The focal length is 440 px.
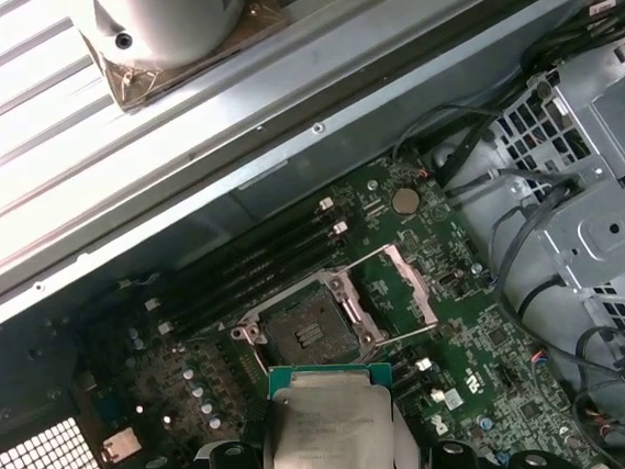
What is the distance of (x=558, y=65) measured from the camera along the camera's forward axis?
265 millimetres

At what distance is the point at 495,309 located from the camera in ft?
1.071

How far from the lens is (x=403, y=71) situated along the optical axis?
191 mm

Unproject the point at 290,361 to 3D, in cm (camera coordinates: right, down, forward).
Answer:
(-1.6, 9.5, 32.0)

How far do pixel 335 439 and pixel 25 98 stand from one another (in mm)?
393

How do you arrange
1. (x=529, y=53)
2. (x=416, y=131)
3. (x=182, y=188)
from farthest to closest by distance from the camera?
1. (x=416, y=131)
2. (x=529, y=53)
3. (x=182, y=188)

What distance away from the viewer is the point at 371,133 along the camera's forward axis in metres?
0.275

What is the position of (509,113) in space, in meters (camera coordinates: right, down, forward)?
(0.142, -0.087, 0.318)

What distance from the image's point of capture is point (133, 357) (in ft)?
1.065

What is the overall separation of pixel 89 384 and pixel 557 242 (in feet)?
1.041

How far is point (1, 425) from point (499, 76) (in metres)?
0.380

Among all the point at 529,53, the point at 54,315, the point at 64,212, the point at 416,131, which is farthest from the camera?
the point at 64,212

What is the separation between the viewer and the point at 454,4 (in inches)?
14.66

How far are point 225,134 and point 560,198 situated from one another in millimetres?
254

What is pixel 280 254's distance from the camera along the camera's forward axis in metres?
0.331

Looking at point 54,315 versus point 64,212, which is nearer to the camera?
point 54,315

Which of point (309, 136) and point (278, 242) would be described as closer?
point (309, 136)

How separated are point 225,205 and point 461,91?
178 mm

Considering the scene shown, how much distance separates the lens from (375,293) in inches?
12.93

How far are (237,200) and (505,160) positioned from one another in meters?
0.227

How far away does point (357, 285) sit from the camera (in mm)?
329

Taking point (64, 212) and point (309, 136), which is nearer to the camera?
point (309, 136)

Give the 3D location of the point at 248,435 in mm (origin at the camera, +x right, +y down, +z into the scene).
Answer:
(-19, 61, 129)
